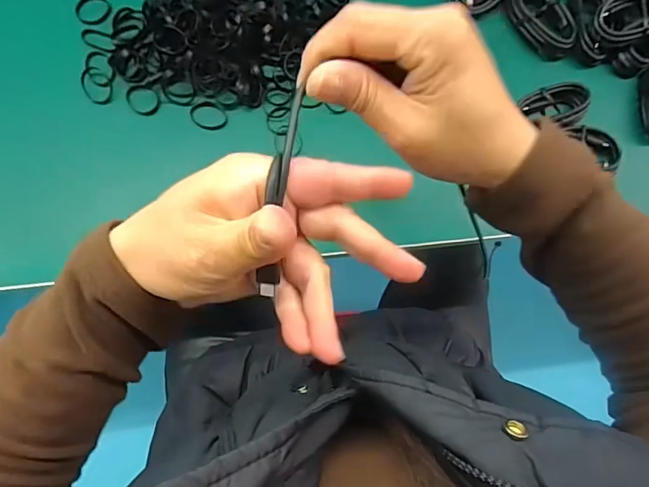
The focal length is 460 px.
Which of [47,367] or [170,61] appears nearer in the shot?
[47,367]

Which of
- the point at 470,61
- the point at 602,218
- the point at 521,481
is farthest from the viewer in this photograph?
the point at 602,218

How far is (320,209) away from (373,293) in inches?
16.51

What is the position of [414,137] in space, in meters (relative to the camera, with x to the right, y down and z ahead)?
(0.044, -0.049, 0.222)

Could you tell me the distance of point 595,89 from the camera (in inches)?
17.86

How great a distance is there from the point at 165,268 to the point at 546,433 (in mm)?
182

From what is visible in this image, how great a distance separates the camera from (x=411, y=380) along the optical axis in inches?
8.30

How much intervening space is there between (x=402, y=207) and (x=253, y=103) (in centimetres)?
19.0

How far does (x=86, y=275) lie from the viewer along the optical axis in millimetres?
224

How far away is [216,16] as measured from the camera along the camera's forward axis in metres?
0.40

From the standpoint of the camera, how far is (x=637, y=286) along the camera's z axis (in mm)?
237

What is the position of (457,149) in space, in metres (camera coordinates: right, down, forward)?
(0.066, -0.045, 0.224)

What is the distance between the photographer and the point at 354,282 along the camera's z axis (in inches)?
24.86

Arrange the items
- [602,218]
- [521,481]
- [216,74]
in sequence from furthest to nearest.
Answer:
1. [216,74]
2. [602,218]
3. [521,481]

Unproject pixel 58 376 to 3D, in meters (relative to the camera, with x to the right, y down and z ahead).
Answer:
(-0.133, 0.068, 0.238)

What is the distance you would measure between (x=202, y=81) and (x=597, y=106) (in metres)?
0.38

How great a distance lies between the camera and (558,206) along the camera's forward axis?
222 millimetres

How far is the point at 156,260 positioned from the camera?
213 mm

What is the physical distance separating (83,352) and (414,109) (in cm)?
20.1

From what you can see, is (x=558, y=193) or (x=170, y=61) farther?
(x=170, y=61)

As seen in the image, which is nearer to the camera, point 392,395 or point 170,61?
point 392,395

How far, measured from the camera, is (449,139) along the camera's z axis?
222 millimetres

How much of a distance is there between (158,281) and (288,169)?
0.257ft
